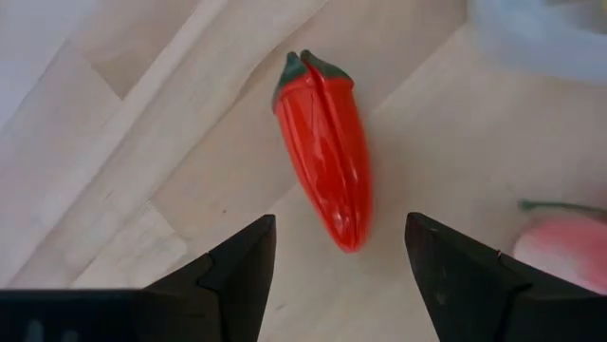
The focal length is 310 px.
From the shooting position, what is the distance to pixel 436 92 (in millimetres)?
124

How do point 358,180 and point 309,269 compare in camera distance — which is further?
point 309,269

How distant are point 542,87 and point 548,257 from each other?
0.210 feet

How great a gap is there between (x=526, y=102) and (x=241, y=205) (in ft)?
0.417

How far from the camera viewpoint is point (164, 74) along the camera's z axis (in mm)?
148

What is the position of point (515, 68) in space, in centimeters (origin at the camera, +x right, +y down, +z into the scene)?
(8.1, -4.1, 11.8)

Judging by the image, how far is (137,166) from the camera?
0.155 metres

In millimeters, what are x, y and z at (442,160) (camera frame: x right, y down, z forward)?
(56, -6, 126)

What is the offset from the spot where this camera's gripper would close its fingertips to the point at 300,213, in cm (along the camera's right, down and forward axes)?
(-1.3, -0.1, 3.1)

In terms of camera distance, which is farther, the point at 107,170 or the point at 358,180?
the point at 107,170

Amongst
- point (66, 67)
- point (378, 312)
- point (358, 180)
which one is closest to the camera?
point (358, 180)

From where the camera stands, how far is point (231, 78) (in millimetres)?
142

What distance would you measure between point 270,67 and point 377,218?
82mm

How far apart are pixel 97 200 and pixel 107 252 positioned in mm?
28

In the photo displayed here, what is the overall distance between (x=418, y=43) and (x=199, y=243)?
13.5 cm

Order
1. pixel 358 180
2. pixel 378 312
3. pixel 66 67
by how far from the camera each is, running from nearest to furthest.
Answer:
pixel 358 180, pixel 378 312, pixel 66 67

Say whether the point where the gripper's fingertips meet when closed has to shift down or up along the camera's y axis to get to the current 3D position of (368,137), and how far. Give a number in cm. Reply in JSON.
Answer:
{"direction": "up", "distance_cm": 3.5}

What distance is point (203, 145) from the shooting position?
0.147 m

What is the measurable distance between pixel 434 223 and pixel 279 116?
6.8cm

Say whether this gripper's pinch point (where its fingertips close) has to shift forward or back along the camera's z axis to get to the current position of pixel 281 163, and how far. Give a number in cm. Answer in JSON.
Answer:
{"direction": "forward", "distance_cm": 3.1}

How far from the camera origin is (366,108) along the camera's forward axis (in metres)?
0.131

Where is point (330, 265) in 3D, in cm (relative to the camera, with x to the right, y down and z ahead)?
(1.1, 4.1, 13.9)

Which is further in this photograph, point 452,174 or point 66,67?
point 66,67

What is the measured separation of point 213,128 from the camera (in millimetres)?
145

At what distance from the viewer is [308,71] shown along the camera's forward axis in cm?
11.1

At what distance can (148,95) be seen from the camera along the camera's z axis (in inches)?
5.94

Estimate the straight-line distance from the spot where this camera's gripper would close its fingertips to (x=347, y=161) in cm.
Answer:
2.5
